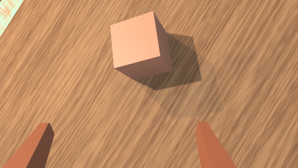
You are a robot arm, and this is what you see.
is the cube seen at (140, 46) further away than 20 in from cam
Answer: No.
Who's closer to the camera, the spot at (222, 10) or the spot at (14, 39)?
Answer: The spot at (222, 10).
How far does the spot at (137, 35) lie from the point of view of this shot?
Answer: 7.3 in.
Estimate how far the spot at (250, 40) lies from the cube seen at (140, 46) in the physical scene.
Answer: 3.8 in.
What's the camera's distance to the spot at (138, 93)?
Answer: 8.6 in.
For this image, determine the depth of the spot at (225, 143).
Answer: 7.2 in.
